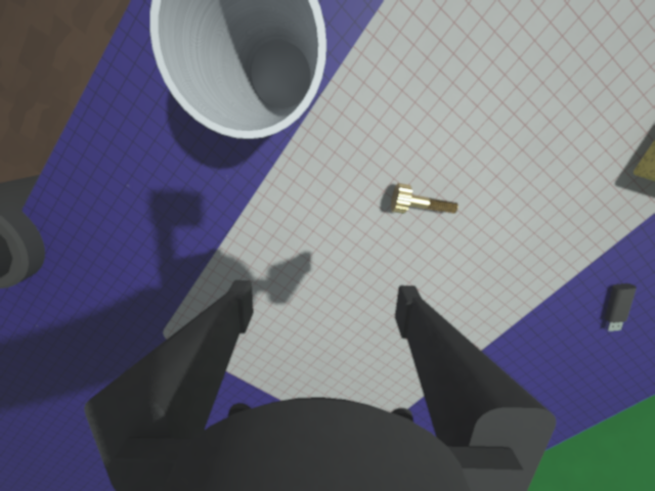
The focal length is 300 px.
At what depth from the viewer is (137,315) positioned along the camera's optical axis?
12.41 inches

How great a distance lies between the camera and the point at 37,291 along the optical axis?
305mm

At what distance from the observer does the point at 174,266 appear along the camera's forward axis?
0.955ft

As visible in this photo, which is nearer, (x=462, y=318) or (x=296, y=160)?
(x=296, y=160)

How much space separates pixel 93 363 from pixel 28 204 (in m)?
0.186

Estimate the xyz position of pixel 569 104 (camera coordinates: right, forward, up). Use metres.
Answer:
(0.183, 0.229, 0.106)

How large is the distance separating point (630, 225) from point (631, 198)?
0.025m

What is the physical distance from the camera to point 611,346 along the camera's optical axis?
32.0cm

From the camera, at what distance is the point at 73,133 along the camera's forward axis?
0.244m

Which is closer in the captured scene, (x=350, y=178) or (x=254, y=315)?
(x=350, y=178)

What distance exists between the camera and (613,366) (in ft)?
1.087

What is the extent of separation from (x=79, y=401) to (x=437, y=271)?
44.6 cm

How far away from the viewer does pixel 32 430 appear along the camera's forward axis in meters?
0.392

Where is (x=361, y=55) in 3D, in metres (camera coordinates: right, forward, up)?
(0.025, 0.219, 0.137)

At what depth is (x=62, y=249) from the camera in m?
0.286

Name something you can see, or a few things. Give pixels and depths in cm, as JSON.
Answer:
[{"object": "USB stick", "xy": [619, 305], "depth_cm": 28.8}, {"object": "bolt", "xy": [406, 199], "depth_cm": 23.6}, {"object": "cup", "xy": [241, 60], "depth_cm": 20.0}]

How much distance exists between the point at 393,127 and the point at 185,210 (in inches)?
7.48
